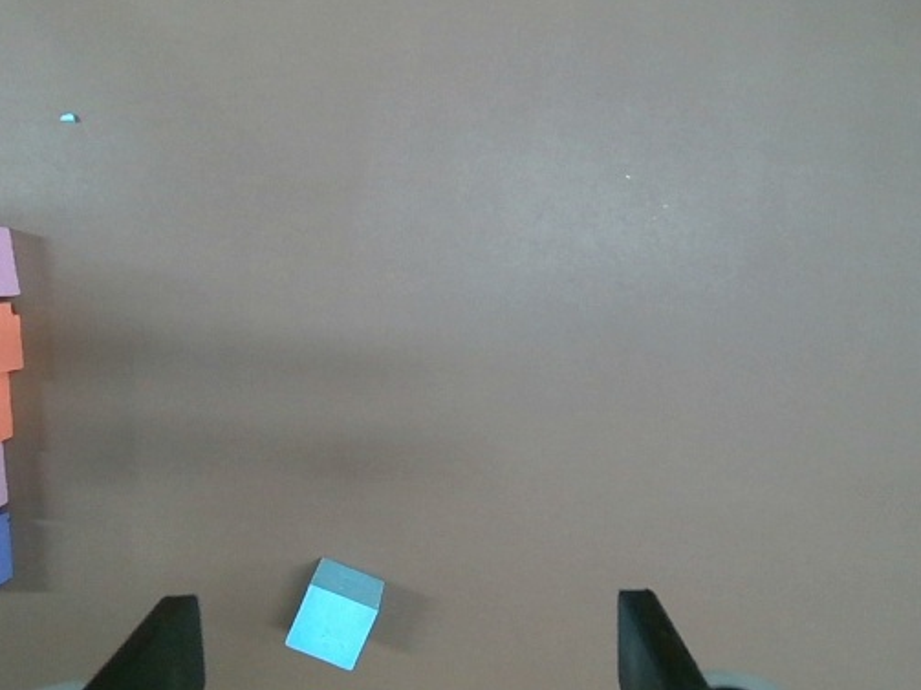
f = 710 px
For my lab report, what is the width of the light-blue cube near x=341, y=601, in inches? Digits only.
2.3
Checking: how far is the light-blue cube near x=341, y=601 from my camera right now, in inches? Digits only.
23.1
